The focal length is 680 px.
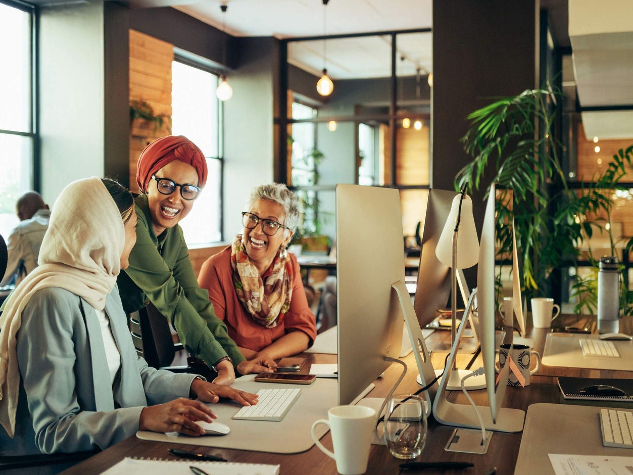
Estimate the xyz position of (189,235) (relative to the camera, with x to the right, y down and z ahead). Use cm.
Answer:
(-141, -2, 759)

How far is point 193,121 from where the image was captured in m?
7.75

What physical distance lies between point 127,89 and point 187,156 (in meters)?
3.45

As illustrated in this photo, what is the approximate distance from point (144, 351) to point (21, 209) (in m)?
2.67

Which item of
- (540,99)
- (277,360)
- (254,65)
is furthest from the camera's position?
(254,65)

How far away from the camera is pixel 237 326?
8.70ft

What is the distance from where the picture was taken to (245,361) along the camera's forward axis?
2.22m

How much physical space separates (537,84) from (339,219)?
12.2 feet

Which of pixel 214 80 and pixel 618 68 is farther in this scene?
pixel 214 80

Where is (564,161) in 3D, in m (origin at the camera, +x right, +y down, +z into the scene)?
(2.40, -0.73, 6.44)

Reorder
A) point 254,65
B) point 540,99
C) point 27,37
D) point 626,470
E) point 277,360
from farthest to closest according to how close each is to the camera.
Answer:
point 254,65, point 27,37, point 540,99, point 277,360, point 626,470

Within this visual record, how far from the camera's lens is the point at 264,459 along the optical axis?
138cm

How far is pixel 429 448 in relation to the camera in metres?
1.44

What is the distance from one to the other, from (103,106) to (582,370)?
437 cm

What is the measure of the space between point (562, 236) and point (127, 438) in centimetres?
317

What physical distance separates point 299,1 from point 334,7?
380mm

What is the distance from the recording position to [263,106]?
320 inches

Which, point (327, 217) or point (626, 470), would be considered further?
point (327, 217)

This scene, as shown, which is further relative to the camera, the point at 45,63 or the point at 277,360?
the point at 45,63

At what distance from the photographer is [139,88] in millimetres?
6506

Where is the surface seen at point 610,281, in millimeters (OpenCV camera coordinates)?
(1268, 188, 2868)

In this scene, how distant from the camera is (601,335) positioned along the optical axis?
2659 millimetres

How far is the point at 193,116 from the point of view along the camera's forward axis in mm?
7762
